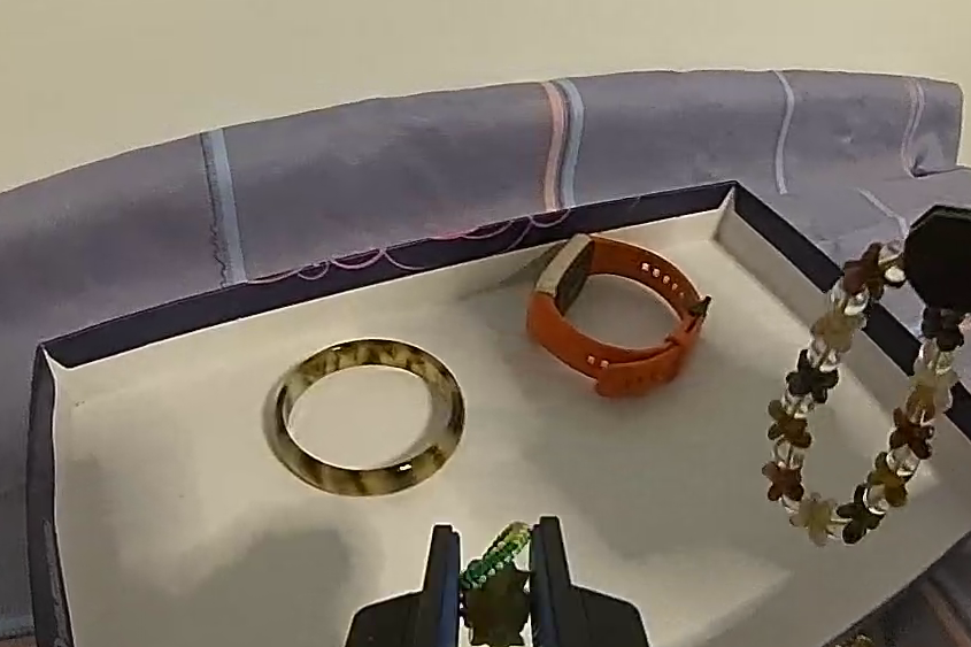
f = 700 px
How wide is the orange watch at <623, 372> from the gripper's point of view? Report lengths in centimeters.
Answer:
Somewhere near 6.3 cm.
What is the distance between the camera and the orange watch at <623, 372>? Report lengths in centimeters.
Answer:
It's roughly 23.7 cm from the lens.
